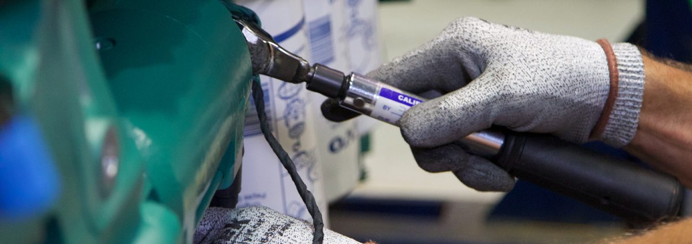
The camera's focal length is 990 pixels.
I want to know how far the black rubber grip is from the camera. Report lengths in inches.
26.0 in
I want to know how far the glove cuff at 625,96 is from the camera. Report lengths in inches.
27.7 in
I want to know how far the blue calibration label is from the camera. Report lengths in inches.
25.6 in
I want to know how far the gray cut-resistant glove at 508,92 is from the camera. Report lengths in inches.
25.9 in
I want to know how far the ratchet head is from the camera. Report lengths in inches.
23.8 in
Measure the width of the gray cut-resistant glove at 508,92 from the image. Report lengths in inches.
4.4 in
